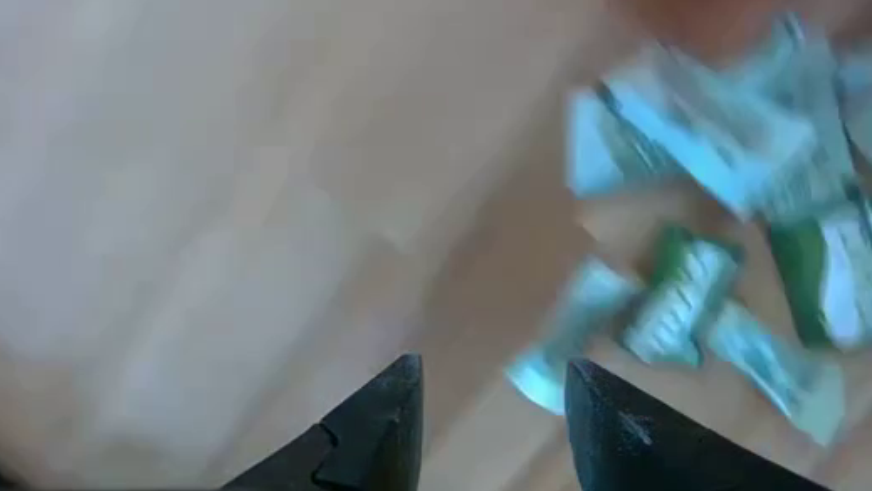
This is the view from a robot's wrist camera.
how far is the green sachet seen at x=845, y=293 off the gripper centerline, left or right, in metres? right: 0.132 m
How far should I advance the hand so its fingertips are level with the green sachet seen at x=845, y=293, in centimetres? 8.7 cm
